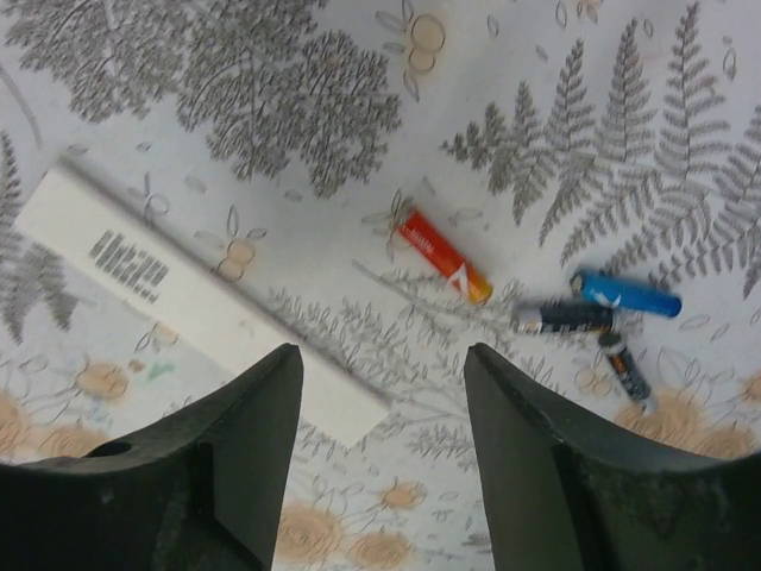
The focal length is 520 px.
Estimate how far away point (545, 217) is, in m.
0.187
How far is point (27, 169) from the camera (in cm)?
16.8
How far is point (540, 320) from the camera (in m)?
0.195
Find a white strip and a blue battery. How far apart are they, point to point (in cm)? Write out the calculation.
White strip: pixel (70, 219), depth ~ 17.2 cm
Blue battery: pixel (612, 292), depth ~ 19.2 cm
Offset in the image plane ~ 19.2 cm
Depth offset = 19.2 - 17.2 = 2.0 cm
Distance = sqrt(offset in the image plane**2 + depth offset**2) = sqrt(19.2**2 + 2.0**2) = 19.3 cm
